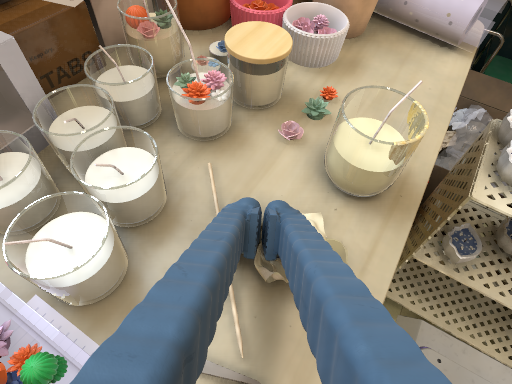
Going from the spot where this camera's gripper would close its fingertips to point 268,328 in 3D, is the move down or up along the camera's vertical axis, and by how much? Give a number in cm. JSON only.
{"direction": "down", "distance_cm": 7.9}

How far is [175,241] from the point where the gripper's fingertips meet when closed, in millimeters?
82

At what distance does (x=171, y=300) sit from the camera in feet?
0.380

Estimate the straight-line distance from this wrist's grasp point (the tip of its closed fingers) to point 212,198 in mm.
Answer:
69

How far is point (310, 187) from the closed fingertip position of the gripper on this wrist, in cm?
8.5

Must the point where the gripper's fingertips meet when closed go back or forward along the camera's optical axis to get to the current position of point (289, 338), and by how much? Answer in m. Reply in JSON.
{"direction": "back", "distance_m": 0.031}

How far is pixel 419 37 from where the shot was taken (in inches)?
21.39

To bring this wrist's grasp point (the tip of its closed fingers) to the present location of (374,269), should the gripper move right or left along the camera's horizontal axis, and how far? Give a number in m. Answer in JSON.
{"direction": "right", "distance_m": 0.102}

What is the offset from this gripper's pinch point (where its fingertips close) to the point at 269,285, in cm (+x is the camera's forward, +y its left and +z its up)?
(-0.7, -0.7, -5.0)

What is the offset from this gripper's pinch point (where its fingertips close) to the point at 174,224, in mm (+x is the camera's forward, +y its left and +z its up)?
(23, 83, 0)

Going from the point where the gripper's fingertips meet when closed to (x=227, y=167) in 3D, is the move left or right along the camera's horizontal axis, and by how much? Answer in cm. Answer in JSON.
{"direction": "left", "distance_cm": 3.6}

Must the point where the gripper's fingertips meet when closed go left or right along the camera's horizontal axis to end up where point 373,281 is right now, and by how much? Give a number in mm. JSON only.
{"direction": "right", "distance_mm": 99}

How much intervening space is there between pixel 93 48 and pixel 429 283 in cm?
104.4

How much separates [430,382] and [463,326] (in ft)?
3.535

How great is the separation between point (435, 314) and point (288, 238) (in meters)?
1.018

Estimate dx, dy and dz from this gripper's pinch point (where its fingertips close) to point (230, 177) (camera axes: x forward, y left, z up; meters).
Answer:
(0.059, 0.032, 0.046)

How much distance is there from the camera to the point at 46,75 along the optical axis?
1.299ft

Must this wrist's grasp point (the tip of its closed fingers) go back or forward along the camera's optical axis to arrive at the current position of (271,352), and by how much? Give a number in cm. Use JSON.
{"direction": "back", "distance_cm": 3.7}

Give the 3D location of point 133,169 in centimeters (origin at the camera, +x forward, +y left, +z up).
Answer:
(30.9, 11.1, 2.0)

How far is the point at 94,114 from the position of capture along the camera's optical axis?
0.346m
